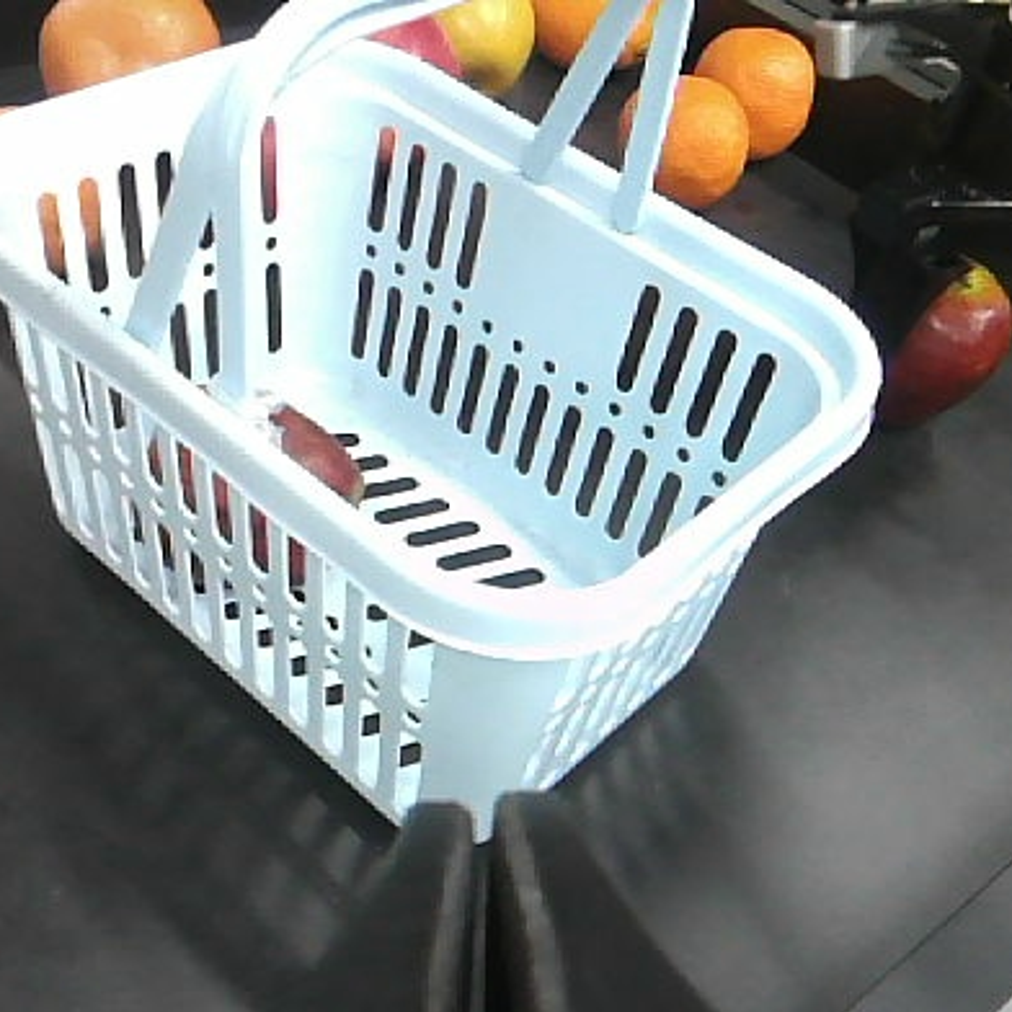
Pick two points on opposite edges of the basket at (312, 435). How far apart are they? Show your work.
Physical size ≈ 24.4 cm
Edge pixels: (93, 553), (705, 225)
Apparent size = √((705 − 93)² + (553 − 225)²) = 694 px
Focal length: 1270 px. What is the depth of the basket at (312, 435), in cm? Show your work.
Distance = focal length × physical size ÷ apparent size = 1270 × 24.4 ÷ 694 = 44.7 cm
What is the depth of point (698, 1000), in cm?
8.3
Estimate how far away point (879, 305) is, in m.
0.558
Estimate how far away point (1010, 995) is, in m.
0.385
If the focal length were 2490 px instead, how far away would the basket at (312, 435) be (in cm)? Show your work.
Distance = focal length × physical size ÷ apparent size = 2490 × 24.4 ÷ 694 = 87.5 cm
